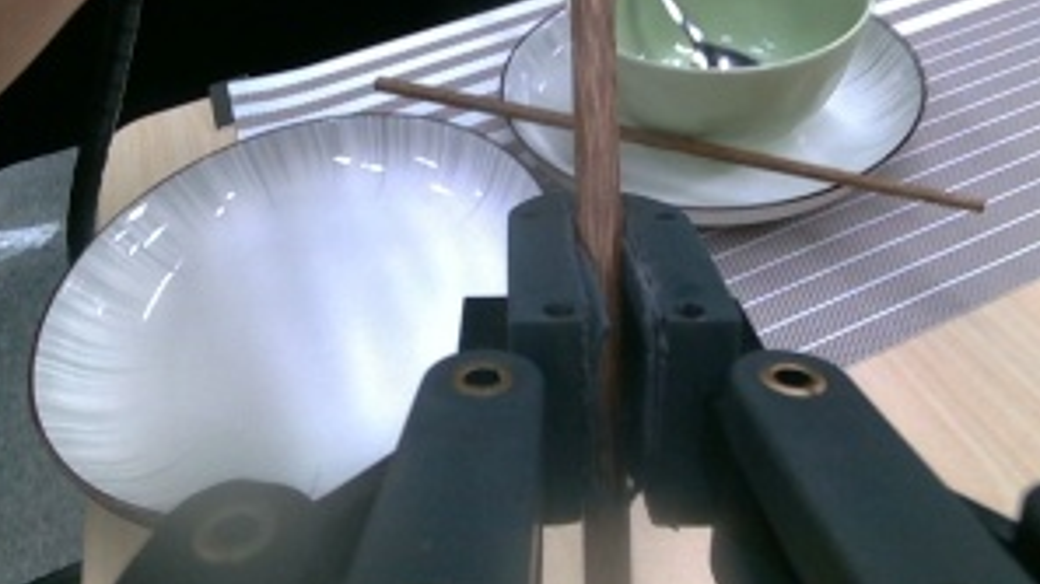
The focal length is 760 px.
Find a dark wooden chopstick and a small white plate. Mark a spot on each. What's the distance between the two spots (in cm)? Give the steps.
Dark wooden chopstick: pixel (691, 148), depth ≈ 29.2 cm
Small white plate: pixel (250, 326), depth ≈ 28.5 cm
Gap across the image ≈ 18.0 cm
Depth gap = 29.2 − 28.5 = 0.7 cm
Distance = √(gap across the image² + depth gap²) = √(18.0² + 0.7²) = 18.0 cm
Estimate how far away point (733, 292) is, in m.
0.285
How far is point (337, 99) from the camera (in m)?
0.414
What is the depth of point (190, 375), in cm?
26.9
